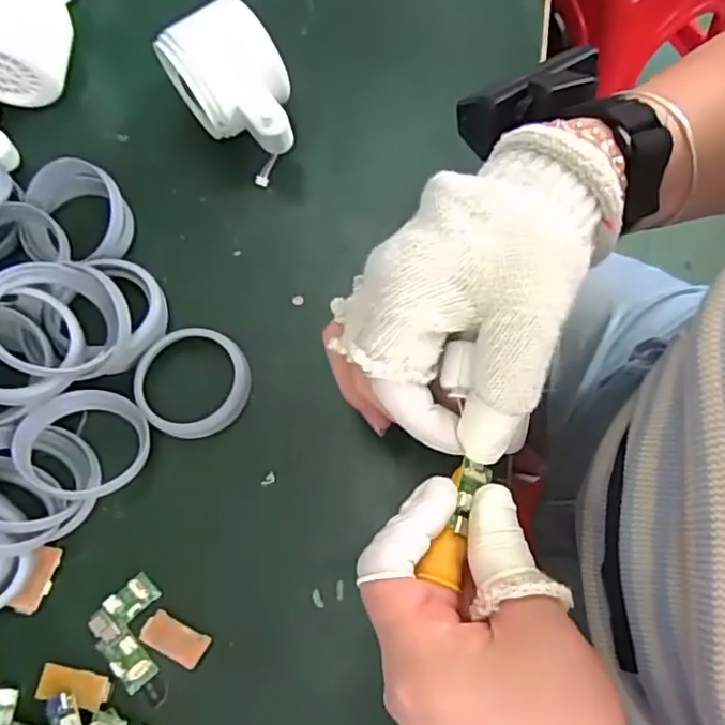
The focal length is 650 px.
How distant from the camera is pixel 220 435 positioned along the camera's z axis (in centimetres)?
35.5

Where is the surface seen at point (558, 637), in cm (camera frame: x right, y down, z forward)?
(6.6, 9.3, 20.4)

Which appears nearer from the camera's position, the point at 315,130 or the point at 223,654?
the point at 223,654

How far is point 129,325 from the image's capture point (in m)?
0.360

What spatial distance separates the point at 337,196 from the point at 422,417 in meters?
0.187

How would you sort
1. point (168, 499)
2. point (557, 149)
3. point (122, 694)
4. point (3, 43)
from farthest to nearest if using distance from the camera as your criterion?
point (3, 43) > point (168, 499) > point (122, 694) > point (557, 149)

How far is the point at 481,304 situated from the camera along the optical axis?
0.802 ft

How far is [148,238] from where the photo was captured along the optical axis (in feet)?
1.320

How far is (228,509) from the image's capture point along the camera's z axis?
34.0 cm

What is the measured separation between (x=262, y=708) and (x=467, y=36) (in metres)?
0.401

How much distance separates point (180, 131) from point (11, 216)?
10.6 centimetres

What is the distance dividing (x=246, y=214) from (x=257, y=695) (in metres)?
0.261

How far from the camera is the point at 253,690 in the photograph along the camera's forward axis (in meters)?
0.305

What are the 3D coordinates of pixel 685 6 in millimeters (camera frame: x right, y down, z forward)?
(454, -490, 889)

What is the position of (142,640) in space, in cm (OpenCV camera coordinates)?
(-10.3, 13.5, 31.9)

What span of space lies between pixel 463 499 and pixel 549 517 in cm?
21.0

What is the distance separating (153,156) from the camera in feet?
1.404

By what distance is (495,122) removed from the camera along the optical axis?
0.302 metres

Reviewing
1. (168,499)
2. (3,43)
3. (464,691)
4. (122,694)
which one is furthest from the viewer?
(3,43)

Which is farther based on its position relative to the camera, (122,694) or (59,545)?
(59,545)

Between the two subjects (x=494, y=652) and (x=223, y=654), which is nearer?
(x=494, y=652)

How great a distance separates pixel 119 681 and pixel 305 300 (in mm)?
211

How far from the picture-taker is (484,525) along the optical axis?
0.237m
